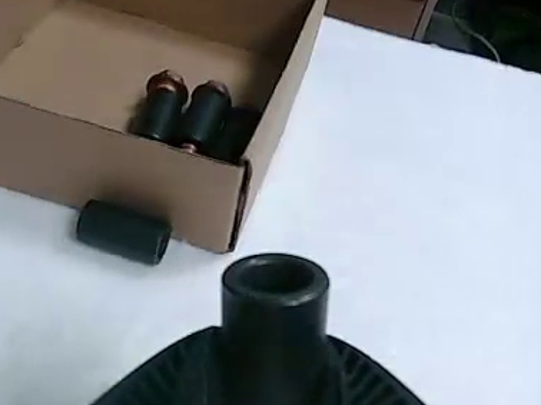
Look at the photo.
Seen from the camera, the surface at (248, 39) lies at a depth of 0.441 metres.
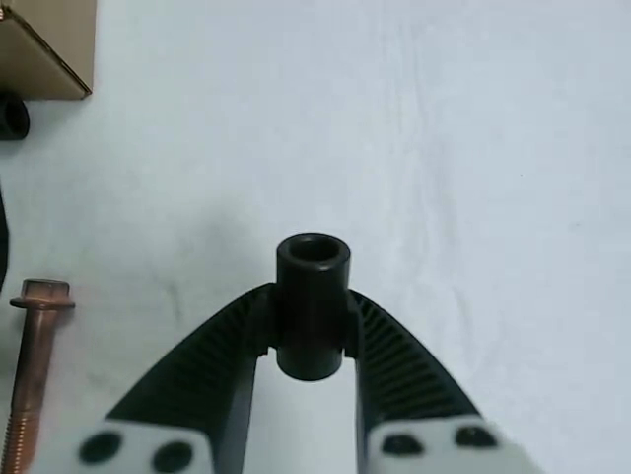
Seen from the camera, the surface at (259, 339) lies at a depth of 0.116 metres.
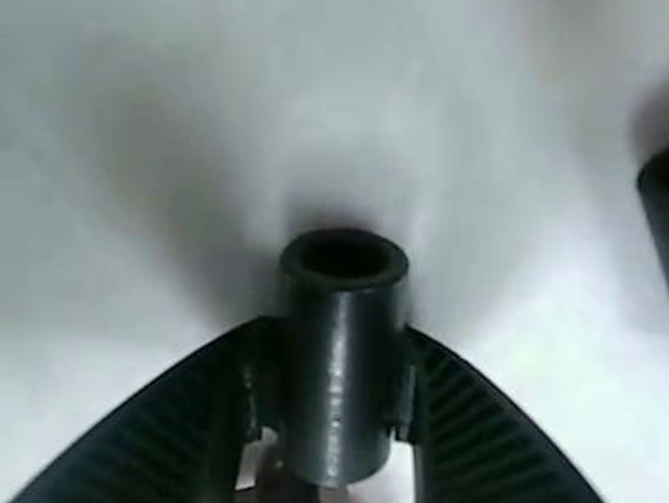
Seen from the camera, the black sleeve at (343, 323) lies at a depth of 0.120 metres.
